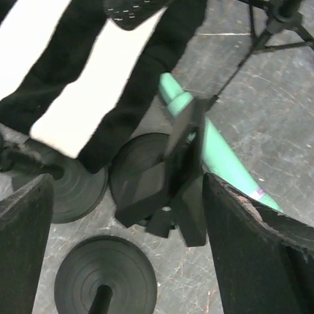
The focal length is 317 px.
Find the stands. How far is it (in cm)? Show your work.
Location: (105, 281)
Endpoints: (56, 274), (155, 274)
Span in pixels = 155 - 56 = 99 px
Physical span ≈ 10.7 cm
Distance = focal length * physical span / span in pixels = 317 * 10.7 / 99 = 34.3 cm
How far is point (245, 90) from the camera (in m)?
0.390
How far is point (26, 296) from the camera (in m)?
0.106
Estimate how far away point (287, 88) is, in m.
0.391
